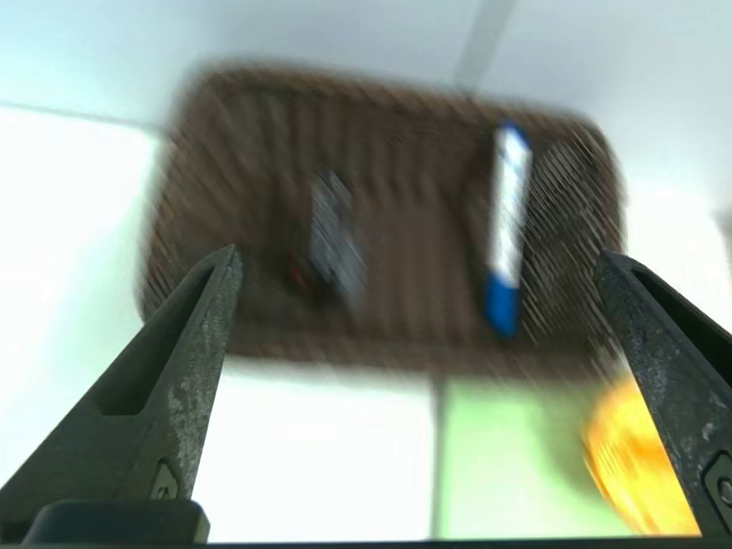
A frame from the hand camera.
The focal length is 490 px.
Could you tell me how far apart the basket @ <582, 191> and the packet @ <335, 240> really are (centimeters)? Format: JSON -> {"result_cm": 19.0}
From the viewpoint of this shot, is pixel <590, 101> under 10 cm away? Format: JSON -> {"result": false}
How far does the camera sit from the basket @ <582, 191> (centimeters)? Format: JSON -> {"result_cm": 34.7}
